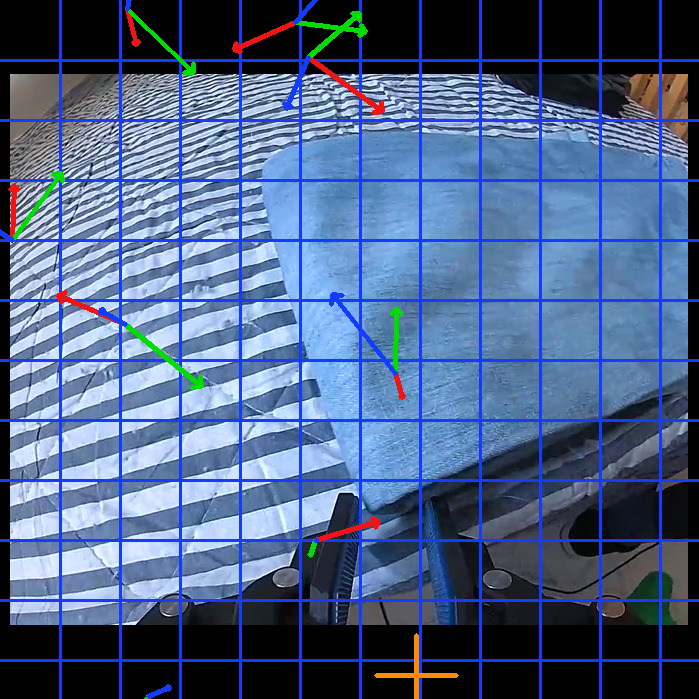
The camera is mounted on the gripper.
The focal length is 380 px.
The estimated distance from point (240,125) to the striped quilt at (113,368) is 28.2 cm.
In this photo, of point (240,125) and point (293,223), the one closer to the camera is point (293,223).
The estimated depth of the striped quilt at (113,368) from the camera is 18.7 cm.
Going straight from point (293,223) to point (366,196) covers 4.3 cm.
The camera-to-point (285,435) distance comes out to 16.5 cm.
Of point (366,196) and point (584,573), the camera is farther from point (584,573).
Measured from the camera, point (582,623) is 5.1 cm away.
